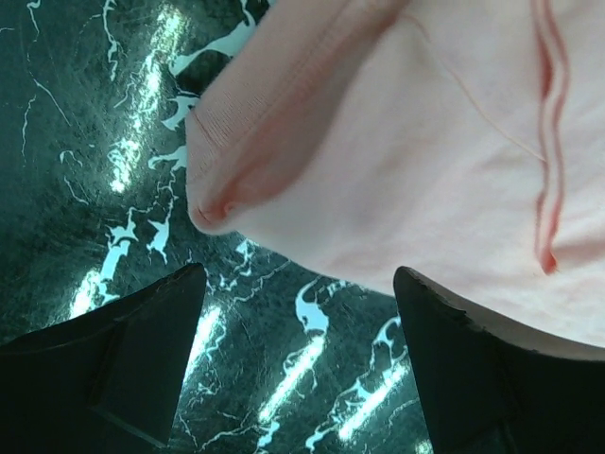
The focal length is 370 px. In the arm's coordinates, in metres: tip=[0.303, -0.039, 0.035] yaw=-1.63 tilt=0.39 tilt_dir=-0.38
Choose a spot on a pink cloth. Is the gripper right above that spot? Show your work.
Pink cloth: pixel (376, 136)
Spot straight below the gripper: (294, 254)
Error right in the picture ≈ 0.033 m
Error up in the picture ≈ 0.051 m
Picture right, in the arm's axes = (cos(yaw), sin(yaw)) = (cos(-1.63), sin(-1.63)) = (-0.059, -0.998)
Picture up, in the arm's axes = (-sin(yaw), cos(yaw)) = (0.998, -0.059)
Move = error right × picture right + error up × picture up = 0.033 × (-0.059, -0.998) + 0.051 × (0.998, -0.059) = (0.049, -0.036) m
Target = tip + move = (0.303, -0.039) + (0.049, -0.036) = (0.352, -0.075) m
Length of the move = √(0.049² + (-0.036)²) = 0.061 m
Lined up (within 0.02 m)? 0.061 ≥ 0.02, so no
